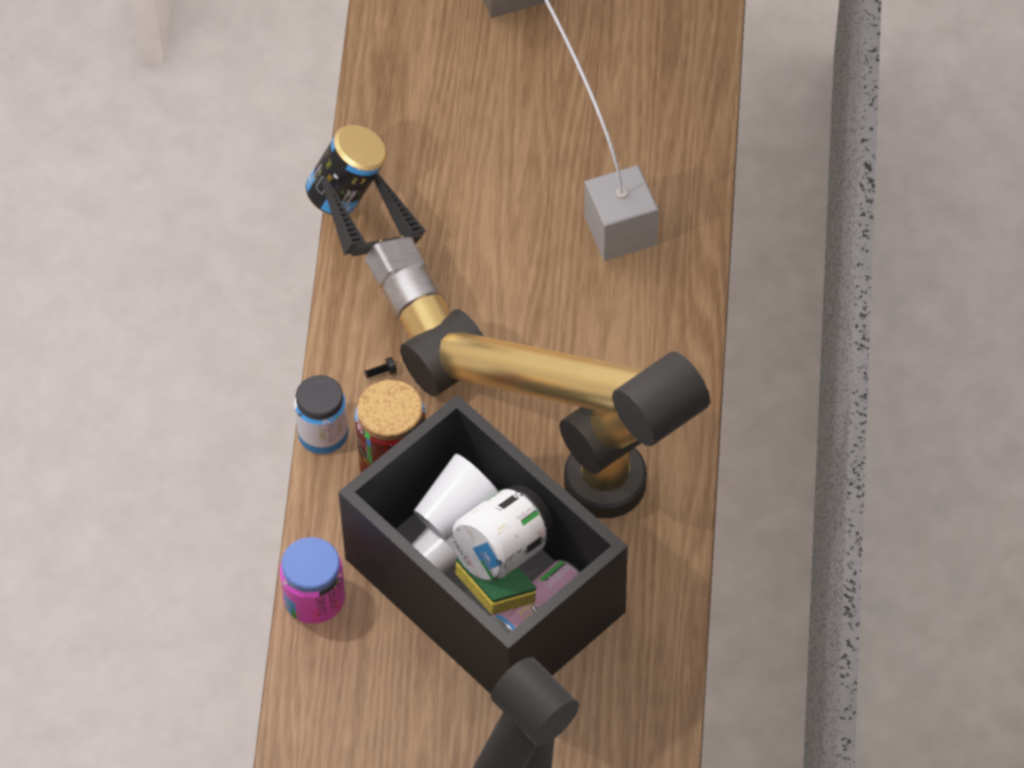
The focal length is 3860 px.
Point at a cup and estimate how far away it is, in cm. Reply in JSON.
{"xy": [453, 496], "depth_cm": 474.8}
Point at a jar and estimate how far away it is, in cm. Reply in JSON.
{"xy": [321, 414], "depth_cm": 485.5}
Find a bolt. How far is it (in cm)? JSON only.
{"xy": [382, 368], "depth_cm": 498.8}
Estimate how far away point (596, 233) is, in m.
5.079
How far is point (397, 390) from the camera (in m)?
4.813
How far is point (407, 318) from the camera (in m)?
4.959
